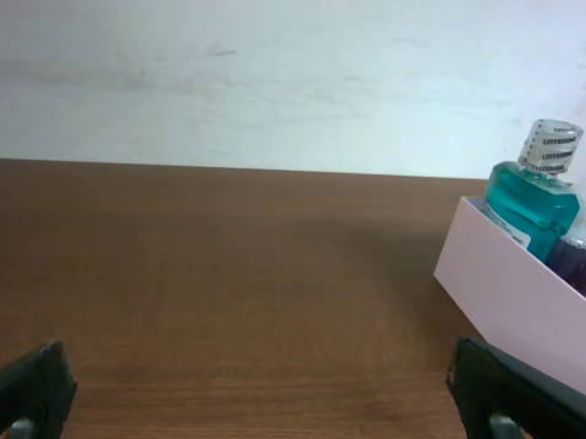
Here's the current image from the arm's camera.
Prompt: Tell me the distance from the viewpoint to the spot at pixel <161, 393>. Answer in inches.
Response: 11in

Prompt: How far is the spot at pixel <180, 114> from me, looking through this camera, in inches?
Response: 22in

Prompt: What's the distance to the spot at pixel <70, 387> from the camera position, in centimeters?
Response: 9cm

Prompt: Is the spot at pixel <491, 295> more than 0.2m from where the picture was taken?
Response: yes

